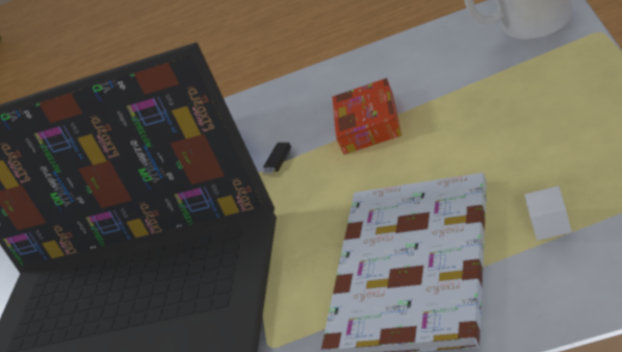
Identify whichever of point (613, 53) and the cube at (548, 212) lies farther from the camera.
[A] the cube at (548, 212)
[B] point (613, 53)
B
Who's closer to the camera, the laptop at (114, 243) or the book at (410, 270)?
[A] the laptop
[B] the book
B
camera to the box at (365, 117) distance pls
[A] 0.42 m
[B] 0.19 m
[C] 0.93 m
C
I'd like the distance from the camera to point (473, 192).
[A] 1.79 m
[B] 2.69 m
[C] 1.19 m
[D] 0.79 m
D
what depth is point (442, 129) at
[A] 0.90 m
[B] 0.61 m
A
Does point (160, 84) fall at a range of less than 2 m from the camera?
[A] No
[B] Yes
B
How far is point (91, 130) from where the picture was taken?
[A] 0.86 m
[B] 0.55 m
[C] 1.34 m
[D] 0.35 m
A
